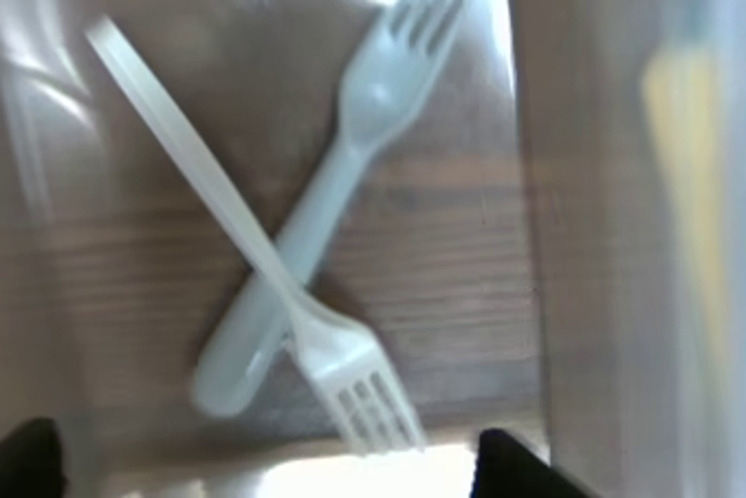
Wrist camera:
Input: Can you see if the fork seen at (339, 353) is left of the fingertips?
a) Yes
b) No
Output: b
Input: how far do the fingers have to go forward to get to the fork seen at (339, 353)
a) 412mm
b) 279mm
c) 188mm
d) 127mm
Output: d
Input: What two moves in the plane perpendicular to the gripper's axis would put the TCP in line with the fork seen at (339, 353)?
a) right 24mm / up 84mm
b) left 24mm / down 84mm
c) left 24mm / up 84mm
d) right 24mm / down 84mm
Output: d
